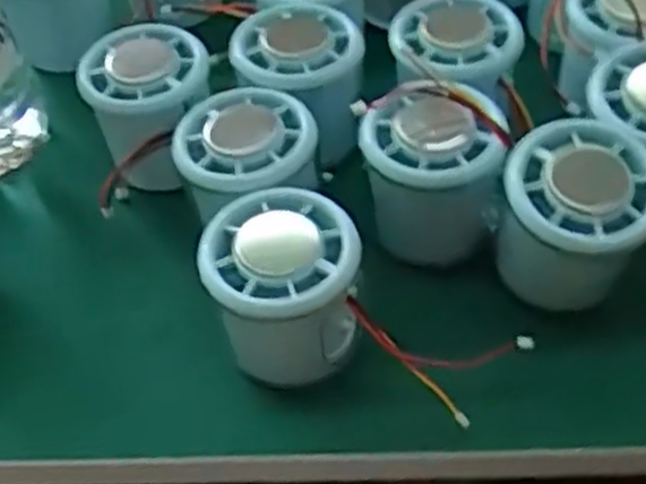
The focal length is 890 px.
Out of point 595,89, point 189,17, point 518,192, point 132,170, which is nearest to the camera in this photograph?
point 518,192

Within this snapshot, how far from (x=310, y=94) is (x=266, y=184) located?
0.061 m

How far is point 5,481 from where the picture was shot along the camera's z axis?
0.350m

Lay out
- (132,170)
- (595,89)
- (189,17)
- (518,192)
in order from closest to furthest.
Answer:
(518,192) → (595,89) → (132,170) → (189,17)

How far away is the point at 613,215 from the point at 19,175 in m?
0.272

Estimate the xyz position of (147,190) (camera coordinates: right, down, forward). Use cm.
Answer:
(-8.2, -2.4, 41.5)

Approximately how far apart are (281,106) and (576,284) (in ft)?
0.451

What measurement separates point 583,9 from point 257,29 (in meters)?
0.144

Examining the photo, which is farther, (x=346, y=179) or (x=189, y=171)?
(x=346, y=179)

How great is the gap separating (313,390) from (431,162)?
0.099 m

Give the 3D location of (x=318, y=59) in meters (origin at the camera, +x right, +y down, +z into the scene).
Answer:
(-0.002, -0.076, 0.372)

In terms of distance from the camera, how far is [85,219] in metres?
0.419

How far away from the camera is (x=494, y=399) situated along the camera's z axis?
0.365 meters

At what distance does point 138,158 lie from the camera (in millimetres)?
397

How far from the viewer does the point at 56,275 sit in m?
0.405

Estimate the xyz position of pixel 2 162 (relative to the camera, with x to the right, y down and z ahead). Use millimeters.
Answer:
(-151, -38, 420)

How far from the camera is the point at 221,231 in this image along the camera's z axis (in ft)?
1.064

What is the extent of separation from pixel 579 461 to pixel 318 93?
0.181 meters

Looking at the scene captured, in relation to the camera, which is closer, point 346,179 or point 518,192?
point 518,192

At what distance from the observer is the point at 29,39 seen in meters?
0.451

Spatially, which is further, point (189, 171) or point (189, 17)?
point (189, 17)

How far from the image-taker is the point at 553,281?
35.0 centimetres

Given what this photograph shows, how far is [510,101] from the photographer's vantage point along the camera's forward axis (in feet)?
1.296
